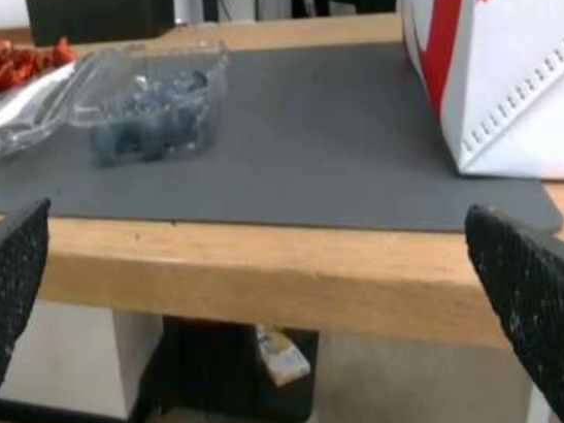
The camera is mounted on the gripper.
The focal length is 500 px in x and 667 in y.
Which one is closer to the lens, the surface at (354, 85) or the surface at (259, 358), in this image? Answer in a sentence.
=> The surface at (354, 85) and the surface at (259, 358) differ in depth, and the closer of them is the surface at (354, 85).
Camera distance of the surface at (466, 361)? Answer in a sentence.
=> The surface at (466, 361) sits 142.1 centimetres from the camera.
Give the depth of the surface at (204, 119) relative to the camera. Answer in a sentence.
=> The surface at (204, 119) sits 34.0 centimetres from the camera.
